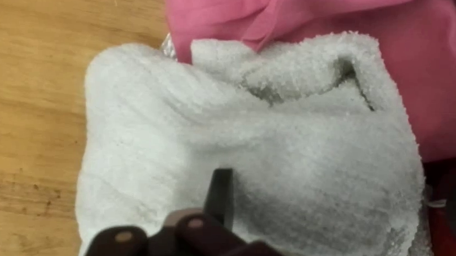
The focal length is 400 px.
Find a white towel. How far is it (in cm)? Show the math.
Position in the image: (286, 113)
Edge pixels: (82, 166), (417, 150)
Apparent size = sqrt((417 - 82)^2 + (166 - 150)^2) = 335 px
Real size ≈ 14.5 cm
Depth = focal length * real size / apparent size = 400 * 14.5 / 335 = 17.3 cm
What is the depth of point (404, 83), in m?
0.180
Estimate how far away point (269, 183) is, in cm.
15.5
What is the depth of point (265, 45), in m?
0.188
